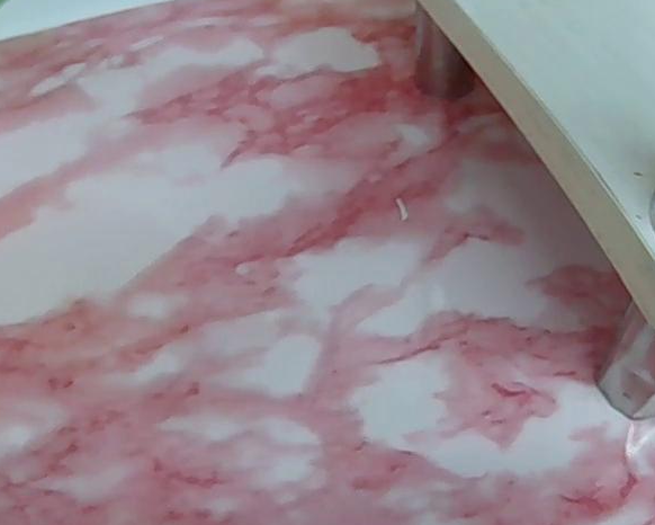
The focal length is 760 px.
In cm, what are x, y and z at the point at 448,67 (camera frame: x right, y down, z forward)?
(5.0, -7.7, 29.5)

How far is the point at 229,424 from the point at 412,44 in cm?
20.4

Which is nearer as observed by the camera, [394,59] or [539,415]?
[539,415]

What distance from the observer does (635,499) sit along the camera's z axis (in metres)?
0.182

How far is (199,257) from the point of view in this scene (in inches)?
9.77

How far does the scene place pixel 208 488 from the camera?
19.0cm

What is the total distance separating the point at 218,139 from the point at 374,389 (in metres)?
0.128

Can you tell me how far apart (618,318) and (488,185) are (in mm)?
71

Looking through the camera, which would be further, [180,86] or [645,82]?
[180,86]

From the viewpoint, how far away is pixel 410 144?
0.931 feet

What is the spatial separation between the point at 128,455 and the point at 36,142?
15.9 cm

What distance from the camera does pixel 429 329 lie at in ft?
0.736

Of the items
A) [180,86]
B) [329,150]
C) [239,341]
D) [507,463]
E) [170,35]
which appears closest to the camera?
[507,463]

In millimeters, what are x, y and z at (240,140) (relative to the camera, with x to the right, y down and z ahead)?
(-33, -47, 291)

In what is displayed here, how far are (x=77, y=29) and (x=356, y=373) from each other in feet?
0.825

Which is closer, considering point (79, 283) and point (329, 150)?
point (79, 283)

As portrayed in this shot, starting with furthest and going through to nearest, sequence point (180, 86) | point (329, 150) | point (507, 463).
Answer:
point (180, 86) → point (329, 150) → point (507, 463)

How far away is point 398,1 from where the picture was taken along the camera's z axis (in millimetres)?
364

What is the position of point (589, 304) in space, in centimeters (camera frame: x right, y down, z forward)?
(8.2, 1.3, 22.7)

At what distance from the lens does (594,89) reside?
0.194 metres

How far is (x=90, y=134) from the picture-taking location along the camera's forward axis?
299mm

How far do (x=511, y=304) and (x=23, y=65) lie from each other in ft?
0.847

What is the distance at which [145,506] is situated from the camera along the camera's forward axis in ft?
0.612
